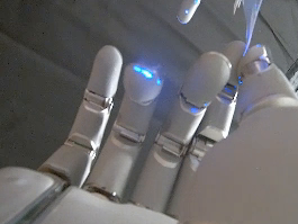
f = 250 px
The camera is separated from the spot at pixel (293, 24) by 0.72 m.
From the camera, the spot at pixel (219, 4) is more distant than the spot at pixel (149, 91) by 0.52 m.
Measured from the camera, the spot at pixel (128, 103) is 0.12 m away.
The camera is separated from the spot at pixel (178, 28) by 0.61 m.
